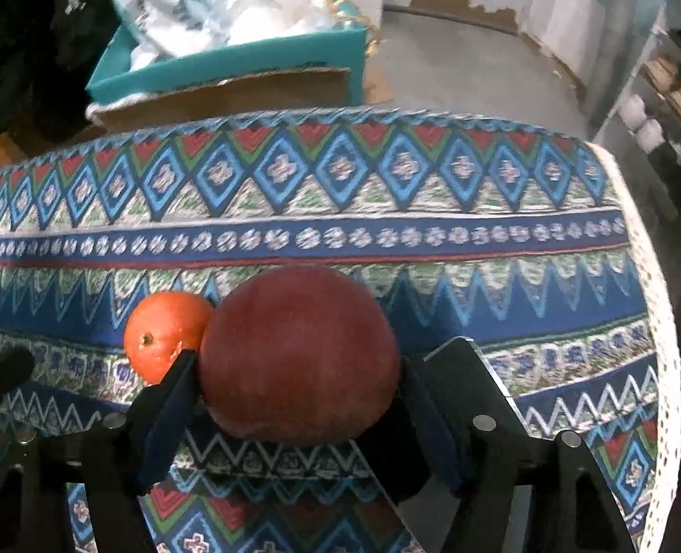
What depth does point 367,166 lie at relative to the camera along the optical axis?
18.0cm

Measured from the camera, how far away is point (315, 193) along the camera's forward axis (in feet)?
0.582

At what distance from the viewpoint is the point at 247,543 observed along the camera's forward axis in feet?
0.374

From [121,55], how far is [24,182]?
302 millimetres

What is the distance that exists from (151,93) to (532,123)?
3.312ft

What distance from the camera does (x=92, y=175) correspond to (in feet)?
0.563

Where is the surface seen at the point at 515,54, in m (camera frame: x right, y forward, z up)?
(0.788, 1.018, 0.928)

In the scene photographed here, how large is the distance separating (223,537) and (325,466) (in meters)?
0.065

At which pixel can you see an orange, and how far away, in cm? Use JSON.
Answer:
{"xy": [164, 335], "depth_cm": 11.5}

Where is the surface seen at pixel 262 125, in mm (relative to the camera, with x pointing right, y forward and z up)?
(-46, 181, 92)

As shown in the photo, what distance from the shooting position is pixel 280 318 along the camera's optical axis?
3.77 inches

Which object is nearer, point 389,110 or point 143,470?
point 143,470

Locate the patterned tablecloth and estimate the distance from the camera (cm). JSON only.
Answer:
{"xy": [367, 226], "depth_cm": 17.6}

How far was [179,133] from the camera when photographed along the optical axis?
0.178 metres

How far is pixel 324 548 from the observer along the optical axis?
4.56 inches

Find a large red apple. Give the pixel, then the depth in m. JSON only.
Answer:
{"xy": [296, 354], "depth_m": 0.092}

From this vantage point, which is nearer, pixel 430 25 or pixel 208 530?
pixel 208 530

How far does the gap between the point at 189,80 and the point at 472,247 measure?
1.130 ft

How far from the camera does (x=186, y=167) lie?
0.570 ft

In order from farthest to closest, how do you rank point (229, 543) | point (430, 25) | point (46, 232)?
point (430, 25)
point (46, 232)
point (229, 543)
